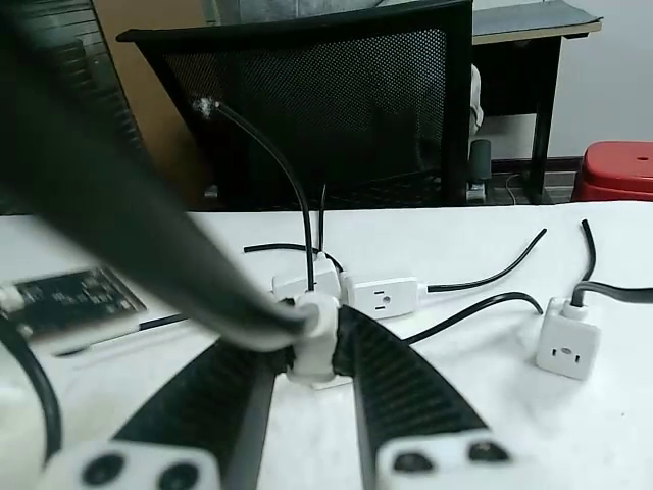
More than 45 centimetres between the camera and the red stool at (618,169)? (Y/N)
Y

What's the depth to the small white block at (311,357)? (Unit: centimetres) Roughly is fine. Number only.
12

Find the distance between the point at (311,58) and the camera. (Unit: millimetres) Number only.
587

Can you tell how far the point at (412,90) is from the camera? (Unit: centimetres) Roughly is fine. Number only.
59

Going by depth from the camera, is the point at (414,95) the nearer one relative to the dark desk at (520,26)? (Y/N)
Y

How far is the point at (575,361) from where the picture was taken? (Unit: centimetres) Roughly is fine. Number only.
26

